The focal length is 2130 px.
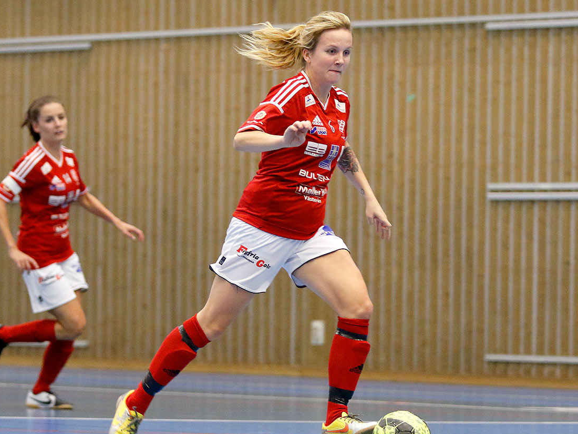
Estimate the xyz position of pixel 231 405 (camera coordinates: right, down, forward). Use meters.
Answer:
(-0.39, 1.30, 14.68)

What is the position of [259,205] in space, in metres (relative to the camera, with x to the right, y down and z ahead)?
(-0.12, -0.05, 8.96)

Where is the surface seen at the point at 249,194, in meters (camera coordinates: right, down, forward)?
(-0.17, -0.10, 9.07)

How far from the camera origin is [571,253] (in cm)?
1954

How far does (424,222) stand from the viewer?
20.5 metres

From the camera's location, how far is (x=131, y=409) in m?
9.01

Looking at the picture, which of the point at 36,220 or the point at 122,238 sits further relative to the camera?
the point at 122,238

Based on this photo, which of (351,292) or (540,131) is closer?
(351,292)

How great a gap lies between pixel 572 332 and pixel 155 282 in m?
4.95

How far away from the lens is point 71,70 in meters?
23.2

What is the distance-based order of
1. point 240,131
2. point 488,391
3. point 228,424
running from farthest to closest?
point 488,391, point 228,424, point 240,131

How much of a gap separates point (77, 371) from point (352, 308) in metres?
12.9

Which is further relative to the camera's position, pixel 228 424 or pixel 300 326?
pixel 300 326

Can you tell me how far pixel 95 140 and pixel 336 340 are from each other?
14.3 metres

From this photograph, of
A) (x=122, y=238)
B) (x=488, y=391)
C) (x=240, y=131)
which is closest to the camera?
(x=240, y=131)

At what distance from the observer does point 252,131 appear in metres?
8.51

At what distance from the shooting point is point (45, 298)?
1355 centimetres

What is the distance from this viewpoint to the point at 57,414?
42.2 ft

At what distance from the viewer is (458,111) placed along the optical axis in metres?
20.4

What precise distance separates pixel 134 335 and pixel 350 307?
546 inches

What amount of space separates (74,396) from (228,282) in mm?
6925

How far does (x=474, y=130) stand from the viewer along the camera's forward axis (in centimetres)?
2024

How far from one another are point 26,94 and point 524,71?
246 inches
